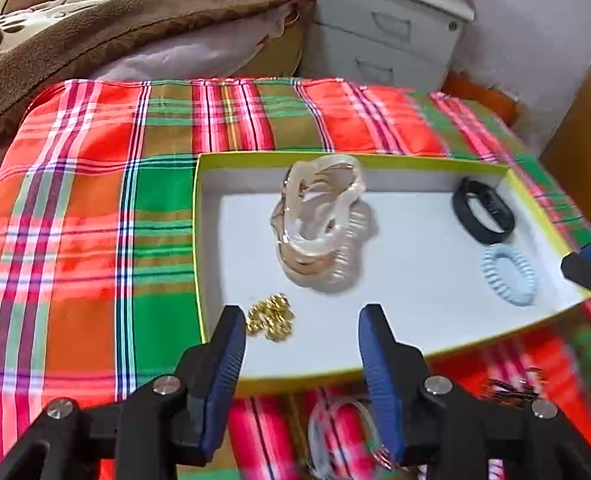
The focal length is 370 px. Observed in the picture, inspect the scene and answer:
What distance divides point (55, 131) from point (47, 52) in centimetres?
18.7

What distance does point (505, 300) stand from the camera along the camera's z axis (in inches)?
9.23

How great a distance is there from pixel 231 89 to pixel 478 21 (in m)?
1.181

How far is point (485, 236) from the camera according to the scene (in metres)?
0.263

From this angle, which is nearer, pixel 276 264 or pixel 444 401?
pixel 444 401

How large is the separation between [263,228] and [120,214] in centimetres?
9.6

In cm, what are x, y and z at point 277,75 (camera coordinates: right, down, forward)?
(-4.4, -40.1, 83.6)

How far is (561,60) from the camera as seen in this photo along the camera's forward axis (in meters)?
0.992

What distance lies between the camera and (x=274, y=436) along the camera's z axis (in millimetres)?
160

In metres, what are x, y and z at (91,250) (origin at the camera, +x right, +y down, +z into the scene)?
(-0.126, 0.008, 0.202)

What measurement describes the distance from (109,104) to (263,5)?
43.2 centimetres

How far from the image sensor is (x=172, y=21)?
0.457 meters

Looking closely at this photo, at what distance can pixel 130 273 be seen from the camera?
0.654 feet

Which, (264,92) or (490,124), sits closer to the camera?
(264,92)

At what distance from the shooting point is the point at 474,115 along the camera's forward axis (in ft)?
1.405

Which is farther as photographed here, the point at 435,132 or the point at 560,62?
the point at 560,62

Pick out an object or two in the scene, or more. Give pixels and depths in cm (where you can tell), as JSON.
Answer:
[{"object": "grey nightstand", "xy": [389, 25], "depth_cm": 77.5}, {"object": "pale blue coil hair tie", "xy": [510, 276]}, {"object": "small gold chain", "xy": [271, 317]}, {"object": "plaid cloth", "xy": [80, 240], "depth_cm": 20.4}, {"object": "black wristband", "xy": [483, 208]}]

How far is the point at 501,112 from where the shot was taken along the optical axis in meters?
1.055
